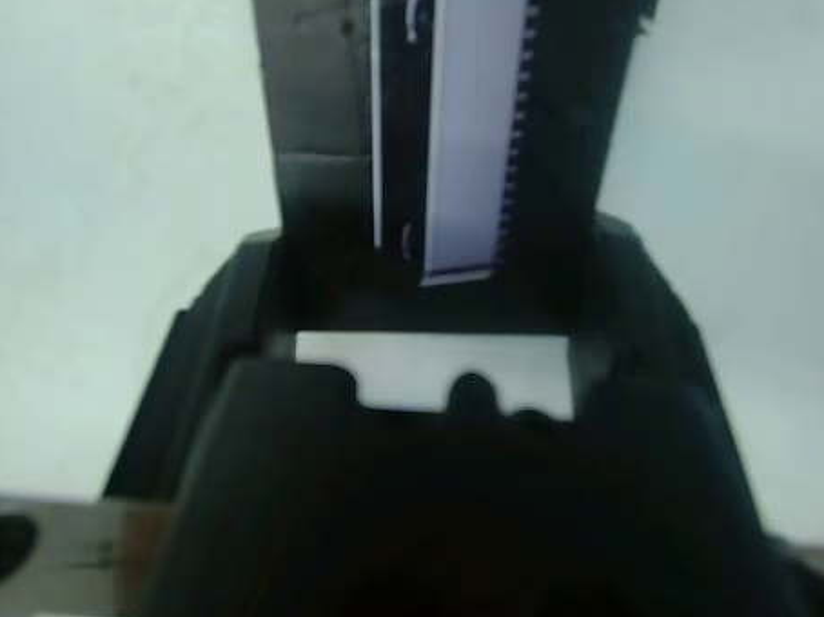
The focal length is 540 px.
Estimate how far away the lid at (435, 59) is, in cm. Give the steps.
Real span ≈ 5.5 cm
Edge pixels: (262, 59), (627, 59)
Span in pixels = 627 - 262 = 365 px
Depth = focal length × real span / span in pixels = 540 × 5.5 / 365 = 8.1 cm
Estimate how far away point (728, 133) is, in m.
0.147
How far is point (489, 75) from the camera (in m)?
0.082
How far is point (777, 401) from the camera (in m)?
0.165
